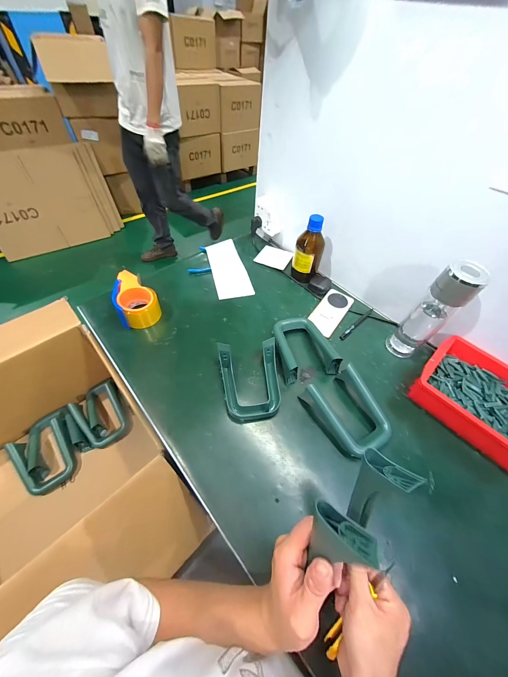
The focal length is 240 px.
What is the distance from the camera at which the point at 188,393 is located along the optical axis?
51.9cm

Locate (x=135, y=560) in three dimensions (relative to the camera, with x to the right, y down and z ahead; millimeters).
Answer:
(-203, 380, 417)

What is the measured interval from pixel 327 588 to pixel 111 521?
353 mm

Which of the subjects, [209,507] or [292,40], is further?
[292,40]

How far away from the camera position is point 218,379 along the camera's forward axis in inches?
21.12

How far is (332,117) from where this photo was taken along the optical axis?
20.76 inches

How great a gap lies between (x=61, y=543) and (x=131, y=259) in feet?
6.39

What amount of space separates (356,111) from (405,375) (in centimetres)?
57.0

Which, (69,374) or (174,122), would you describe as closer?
(69,374)

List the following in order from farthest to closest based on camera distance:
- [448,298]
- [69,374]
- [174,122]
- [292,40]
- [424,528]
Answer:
1. [174,122]
2. [69,374]
3. [292,40]
4. [448,298]
5. [424,528]

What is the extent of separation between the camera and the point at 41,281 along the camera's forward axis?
65.84 inches

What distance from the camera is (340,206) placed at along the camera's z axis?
2.052ft

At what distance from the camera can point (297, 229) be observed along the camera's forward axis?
0.74 meters

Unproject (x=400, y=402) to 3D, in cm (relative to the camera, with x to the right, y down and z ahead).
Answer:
(31.8, 13.9, 52.9)

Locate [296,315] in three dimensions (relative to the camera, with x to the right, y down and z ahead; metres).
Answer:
(0.114, -0.063, 0.663)

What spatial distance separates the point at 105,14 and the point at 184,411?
5.263ft

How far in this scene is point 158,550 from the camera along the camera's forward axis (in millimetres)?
437

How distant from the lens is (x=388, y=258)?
610 mm

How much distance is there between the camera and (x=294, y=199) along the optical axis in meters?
0.69

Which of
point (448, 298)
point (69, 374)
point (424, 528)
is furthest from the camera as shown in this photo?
point (69, 374)

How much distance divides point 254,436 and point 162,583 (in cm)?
23.4

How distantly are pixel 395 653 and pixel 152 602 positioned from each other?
25.6 centimetres

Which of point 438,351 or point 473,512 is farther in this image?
point 438,351
